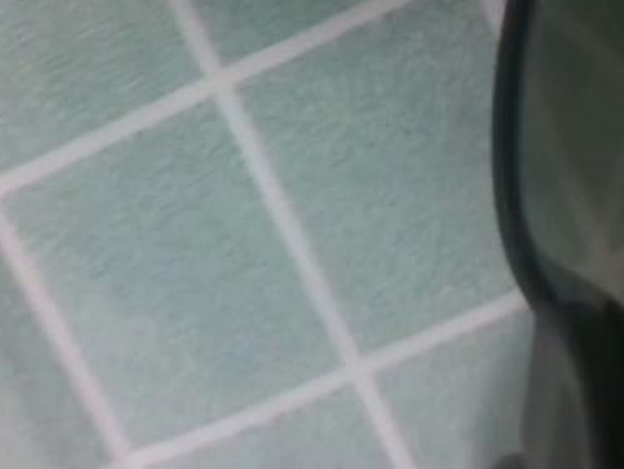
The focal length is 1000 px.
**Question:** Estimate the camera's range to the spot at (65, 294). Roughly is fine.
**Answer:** 6 in

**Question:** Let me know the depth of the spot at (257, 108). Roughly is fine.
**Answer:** 6 in

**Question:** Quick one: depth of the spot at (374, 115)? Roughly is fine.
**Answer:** 6 in

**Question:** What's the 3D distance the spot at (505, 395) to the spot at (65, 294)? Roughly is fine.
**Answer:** 3 in

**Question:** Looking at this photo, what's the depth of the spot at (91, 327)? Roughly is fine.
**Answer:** 6 in

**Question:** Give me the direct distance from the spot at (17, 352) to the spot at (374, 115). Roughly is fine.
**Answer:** 3 in

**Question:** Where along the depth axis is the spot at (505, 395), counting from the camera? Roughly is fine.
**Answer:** 6 in

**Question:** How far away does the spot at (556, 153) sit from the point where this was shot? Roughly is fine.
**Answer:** 6 in

